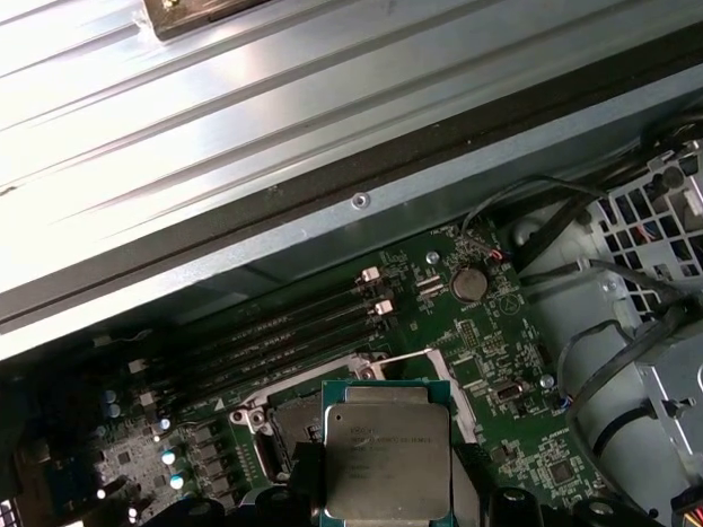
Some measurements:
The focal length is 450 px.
Where along the depth axis is the cpu at (x=387, y=458), counting from the camera? No need to be exact. -> roughly 14cm
Depth of the point at (x=389, y=510) from the viewer? No need to be exact. -> roughly 14cm
Estimate the camera's range to the point at (x=602, y=432). No need to be exact. -> roughly 27cm
distance from camera to the point at (x=308, y=485)? No need to be exact. -> roughly 12cm
Which object has the greater depth, the point at (x=196, y=381) or the point at (x=178, y=35)? -> the point at (x=178, y=35)
